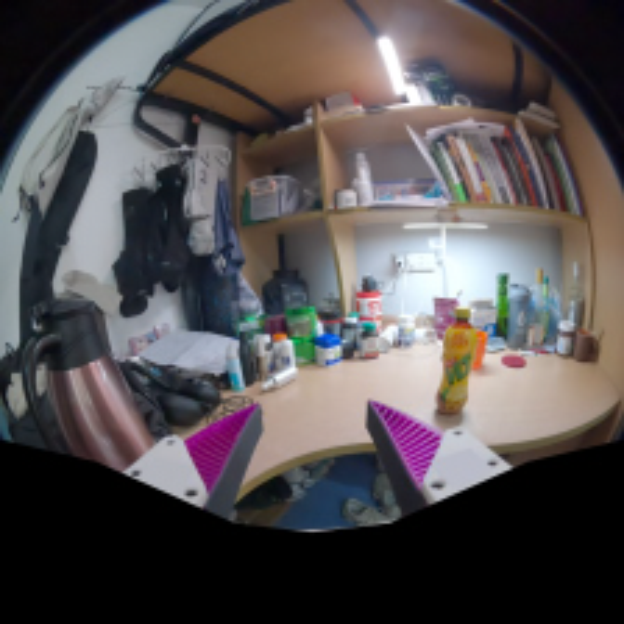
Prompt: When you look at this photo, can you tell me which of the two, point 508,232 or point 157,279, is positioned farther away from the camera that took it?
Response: point 508,232

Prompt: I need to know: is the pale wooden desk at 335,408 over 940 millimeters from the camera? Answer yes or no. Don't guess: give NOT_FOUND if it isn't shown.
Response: no

